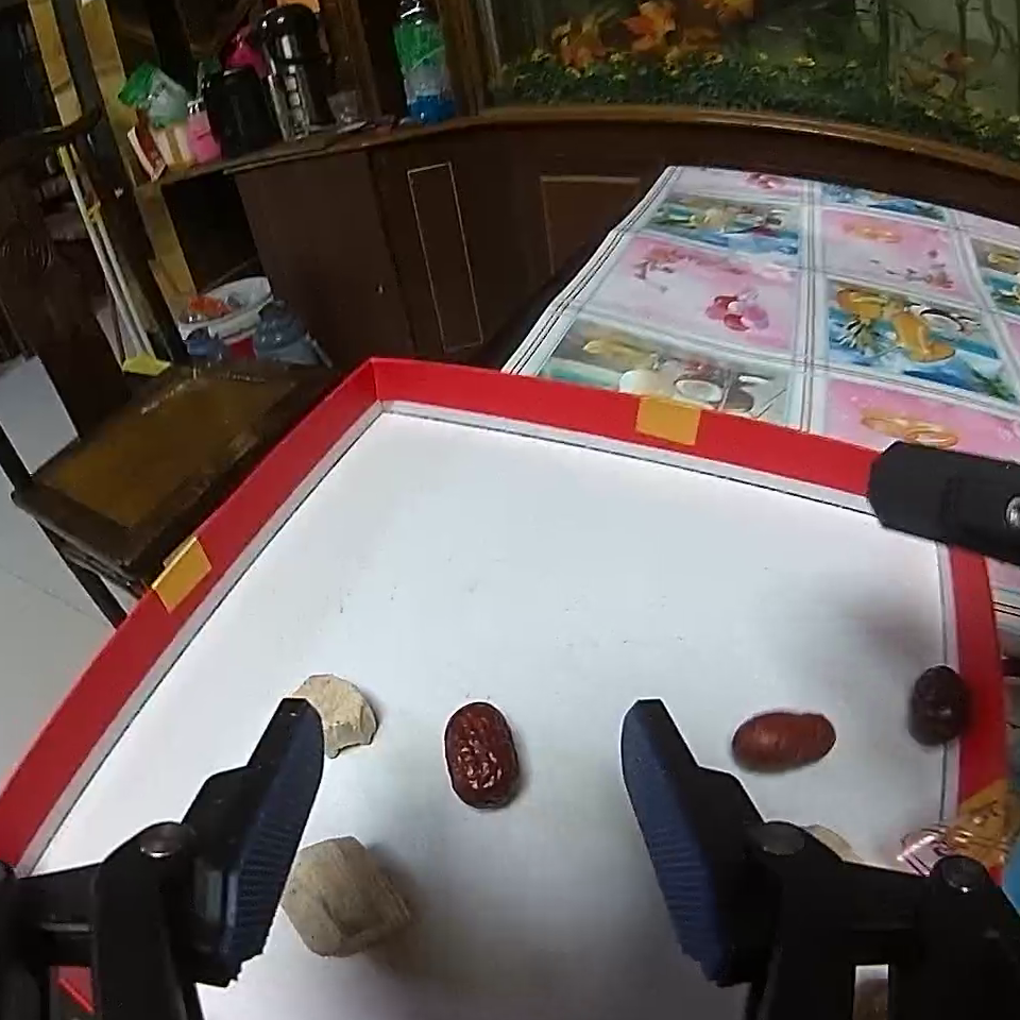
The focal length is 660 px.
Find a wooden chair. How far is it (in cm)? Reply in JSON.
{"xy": [162, 448], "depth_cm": 86.2}
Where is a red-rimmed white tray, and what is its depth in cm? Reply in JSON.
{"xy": [969, 597], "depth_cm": 17.3}
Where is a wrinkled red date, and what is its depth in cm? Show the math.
Pixel: (480, 769)
Edge pixels: (471, 702), (493, 810)
Span in pixels = √((493 − 471)² + (810 − 702)²) = 110 px
Real span ≈ 2.9 cm
Depth = focal length × real span / span in pixels = 660 × 2.9 / 110 = 17.4 cm
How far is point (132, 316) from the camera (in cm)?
169.6
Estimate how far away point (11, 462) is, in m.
0.817
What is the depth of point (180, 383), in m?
1.008
